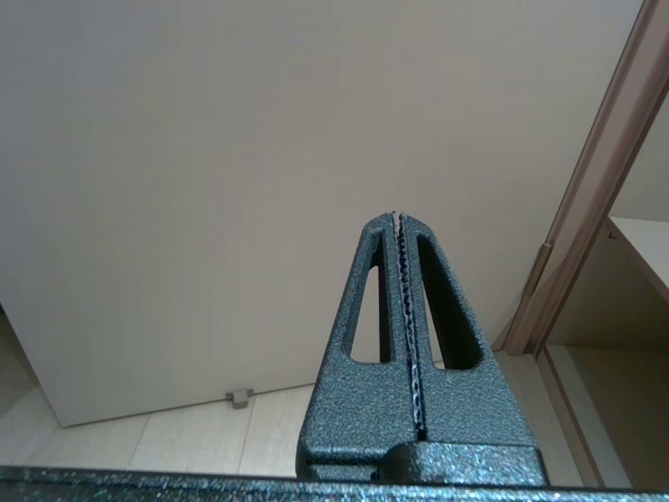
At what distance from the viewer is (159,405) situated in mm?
864

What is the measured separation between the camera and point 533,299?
0.918 m

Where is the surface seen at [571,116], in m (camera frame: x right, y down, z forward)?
(0.367, -0.209, 0.679)

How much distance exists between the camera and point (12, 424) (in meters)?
0.867

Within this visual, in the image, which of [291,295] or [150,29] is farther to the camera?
[291,295]

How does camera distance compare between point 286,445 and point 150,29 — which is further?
point 286,445

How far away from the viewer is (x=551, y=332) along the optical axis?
965 millimetres

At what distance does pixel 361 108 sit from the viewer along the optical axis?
2.003 ft

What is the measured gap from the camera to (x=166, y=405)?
87.0cm

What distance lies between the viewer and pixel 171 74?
53.4cm

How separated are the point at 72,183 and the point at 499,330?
849mm

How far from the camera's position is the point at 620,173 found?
711 millimetres

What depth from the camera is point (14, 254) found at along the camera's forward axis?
62.2cm

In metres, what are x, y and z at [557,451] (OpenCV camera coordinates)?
(0.436, 0.393, 0.856)

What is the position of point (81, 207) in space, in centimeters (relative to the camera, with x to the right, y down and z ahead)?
(-33.8, -5.8, 60.9)

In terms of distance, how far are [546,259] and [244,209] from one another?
581 mm

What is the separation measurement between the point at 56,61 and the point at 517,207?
2.290 ft

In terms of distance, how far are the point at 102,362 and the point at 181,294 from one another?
19.4 cm

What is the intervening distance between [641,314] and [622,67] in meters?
0.536

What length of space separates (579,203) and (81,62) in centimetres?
76.9
